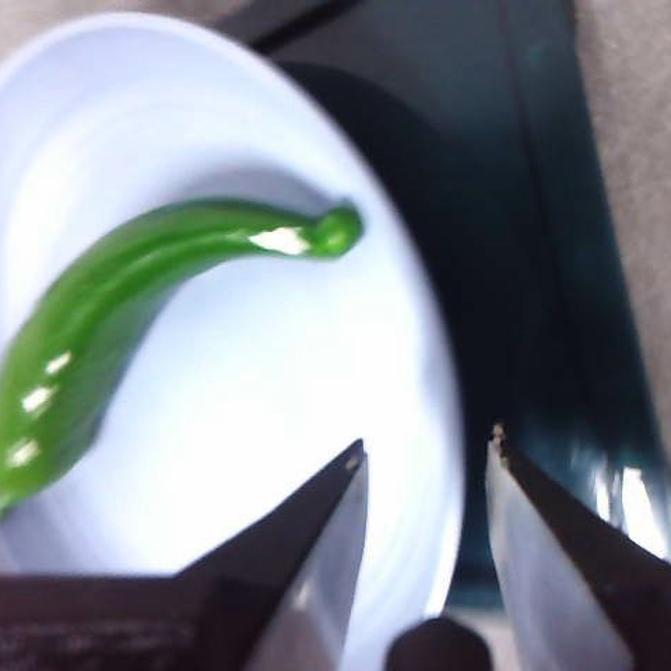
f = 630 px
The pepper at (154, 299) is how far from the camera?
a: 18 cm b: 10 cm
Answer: a
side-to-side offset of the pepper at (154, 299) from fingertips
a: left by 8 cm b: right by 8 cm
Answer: a
